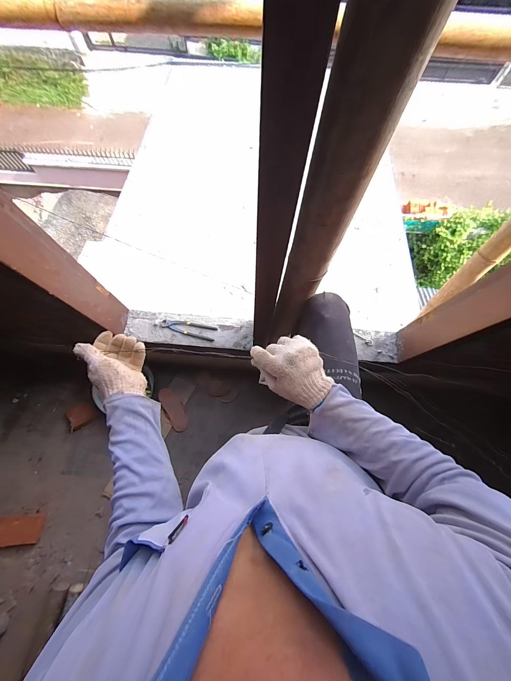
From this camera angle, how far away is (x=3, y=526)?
45.37 inches

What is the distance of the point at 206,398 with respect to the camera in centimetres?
139.7

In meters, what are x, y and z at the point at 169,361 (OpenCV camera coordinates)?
(-0.437, 0.105, 1.353)

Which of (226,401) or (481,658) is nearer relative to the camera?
(481,658)

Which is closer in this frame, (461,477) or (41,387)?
(461,477)

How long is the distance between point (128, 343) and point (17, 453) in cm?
129.8

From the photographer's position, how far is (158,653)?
0.501ft

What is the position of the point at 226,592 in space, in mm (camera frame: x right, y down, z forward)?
(-20, 172, 181)

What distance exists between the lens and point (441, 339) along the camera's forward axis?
76.7 cm

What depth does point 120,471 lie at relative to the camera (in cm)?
38.7

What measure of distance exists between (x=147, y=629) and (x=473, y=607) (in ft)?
0.637

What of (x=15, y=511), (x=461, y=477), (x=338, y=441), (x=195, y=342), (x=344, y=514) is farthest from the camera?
(x=15, y=511)

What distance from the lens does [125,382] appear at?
43.2cm

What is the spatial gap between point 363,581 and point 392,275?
9.290 feet

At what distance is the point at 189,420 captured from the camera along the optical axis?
4.430 feet

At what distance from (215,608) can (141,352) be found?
40.0 centimetres

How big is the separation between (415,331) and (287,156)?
0.831 m

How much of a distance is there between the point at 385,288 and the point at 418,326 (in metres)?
1.751

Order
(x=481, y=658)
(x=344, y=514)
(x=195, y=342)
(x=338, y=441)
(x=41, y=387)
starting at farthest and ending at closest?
(x=41, y=387) → (x=195, y=342) → (x=338, y=441) → (x=344, y=514) → (x=481, y=658)

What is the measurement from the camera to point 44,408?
1.345 meters

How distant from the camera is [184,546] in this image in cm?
22.5

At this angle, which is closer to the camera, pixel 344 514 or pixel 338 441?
pixel 344 514

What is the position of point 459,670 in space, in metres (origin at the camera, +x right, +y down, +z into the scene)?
(0.097, 0.157, 0.126)
